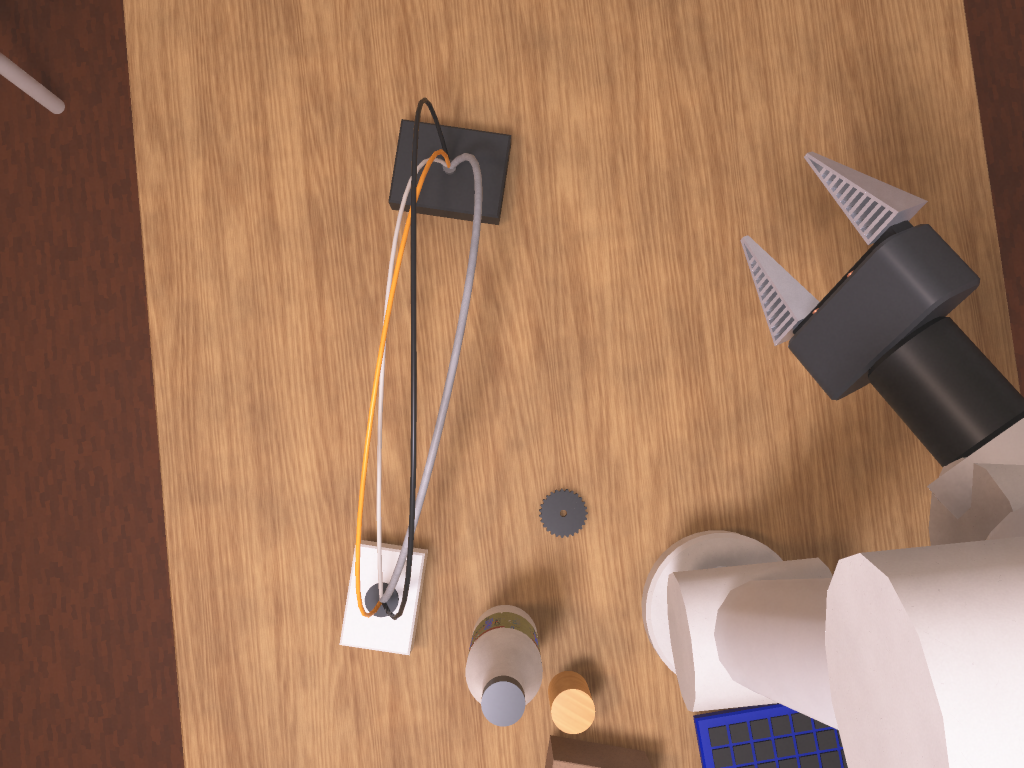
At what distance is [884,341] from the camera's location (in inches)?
20.61

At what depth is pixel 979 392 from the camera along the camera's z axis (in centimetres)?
50.1

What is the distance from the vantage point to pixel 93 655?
1.669 metres

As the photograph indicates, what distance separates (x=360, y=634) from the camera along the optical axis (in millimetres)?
840

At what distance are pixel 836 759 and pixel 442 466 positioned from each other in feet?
1.445

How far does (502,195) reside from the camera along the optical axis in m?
0.881

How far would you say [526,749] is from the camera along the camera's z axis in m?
0.869

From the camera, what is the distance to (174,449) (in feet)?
2.914

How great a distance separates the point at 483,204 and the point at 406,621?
0.381 metres

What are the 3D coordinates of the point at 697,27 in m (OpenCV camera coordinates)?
(0.179, -0.343, 0.918)

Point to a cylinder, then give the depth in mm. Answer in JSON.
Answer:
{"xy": [571, 702], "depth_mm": 806}

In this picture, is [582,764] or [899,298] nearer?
[899,298]

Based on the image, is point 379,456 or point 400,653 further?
point 400,653

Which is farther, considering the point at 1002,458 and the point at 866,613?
the point at 1002,458

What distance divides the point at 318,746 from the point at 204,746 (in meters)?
0.104

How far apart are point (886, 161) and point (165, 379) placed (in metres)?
0.712

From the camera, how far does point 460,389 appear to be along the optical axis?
89.3 cm

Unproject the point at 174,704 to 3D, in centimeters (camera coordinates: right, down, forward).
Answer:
(-58.8, 55.9, 166.3)
